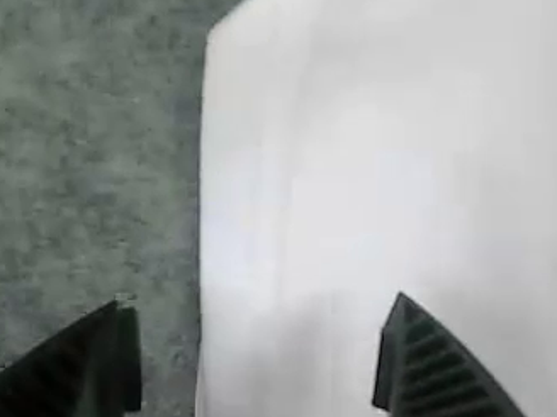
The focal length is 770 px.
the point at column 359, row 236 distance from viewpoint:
0.150 m
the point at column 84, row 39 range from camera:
0.130 m
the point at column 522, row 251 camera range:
0.152 m
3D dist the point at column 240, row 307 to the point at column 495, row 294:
0.049 m
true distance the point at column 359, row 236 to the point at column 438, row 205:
0.015 m
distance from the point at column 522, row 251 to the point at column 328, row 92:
0.049 m
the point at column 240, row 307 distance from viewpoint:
0.156 m
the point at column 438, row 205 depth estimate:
0.148 m
